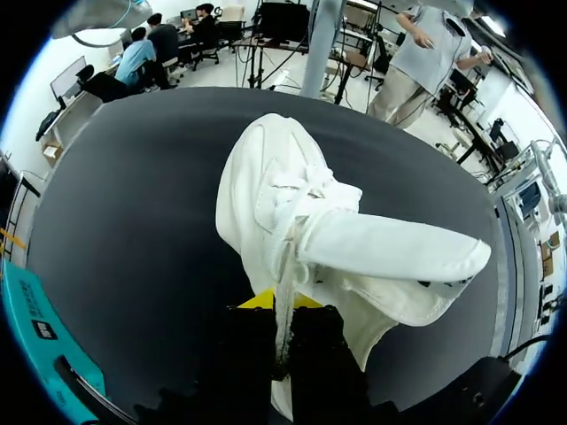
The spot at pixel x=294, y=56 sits 93 in from the camera.
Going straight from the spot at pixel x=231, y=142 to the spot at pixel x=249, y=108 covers 5 in.
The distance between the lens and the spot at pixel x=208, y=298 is 8 in.
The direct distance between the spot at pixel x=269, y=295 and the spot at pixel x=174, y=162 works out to 11 in.
